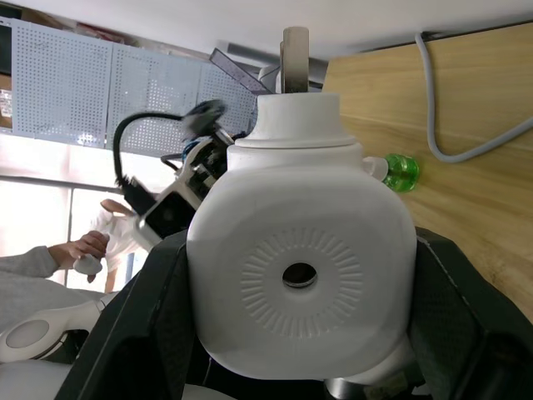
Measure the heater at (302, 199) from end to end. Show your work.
Real size ≈ 7.1 cm
Opposite edges: (297, 379), (306, 93)
Apparent size = √((306 − 297)² + (379 − 93)²) = 286 px
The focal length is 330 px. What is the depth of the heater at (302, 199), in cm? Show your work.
Distance from the camera = focal length × real size ÷ apparent size = 330 × 7.1 ÷ 286 = 8.2 cm
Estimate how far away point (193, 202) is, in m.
0.251
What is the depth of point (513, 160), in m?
0.271
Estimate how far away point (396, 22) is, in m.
0.382
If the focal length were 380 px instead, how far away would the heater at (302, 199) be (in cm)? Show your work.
Distance from the camera = focal length × real size ÷ apparent size = 380 × 7.1 ÷ 286 = 9.4 cm
